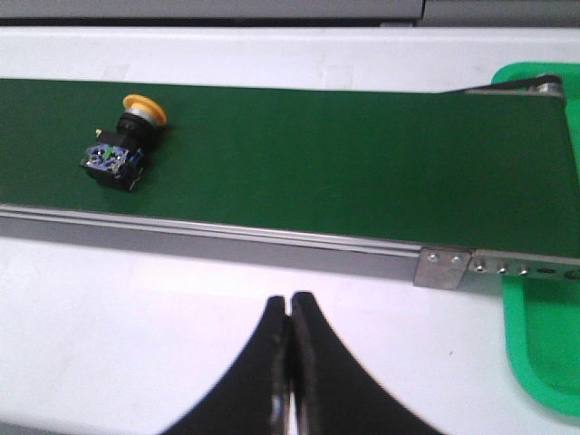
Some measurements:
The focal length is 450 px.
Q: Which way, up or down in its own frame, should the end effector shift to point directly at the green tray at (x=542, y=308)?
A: down
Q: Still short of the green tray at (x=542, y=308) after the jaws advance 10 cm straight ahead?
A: yep
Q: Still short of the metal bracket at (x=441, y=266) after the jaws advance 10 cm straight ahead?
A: yep
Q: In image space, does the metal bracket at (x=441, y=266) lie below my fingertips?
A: nope
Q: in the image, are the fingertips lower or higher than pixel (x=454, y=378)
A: higher
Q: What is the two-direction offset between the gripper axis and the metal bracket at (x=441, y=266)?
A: right: 0.109 m and down: 0.086 m
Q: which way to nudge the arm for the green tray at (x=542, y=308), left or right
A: right
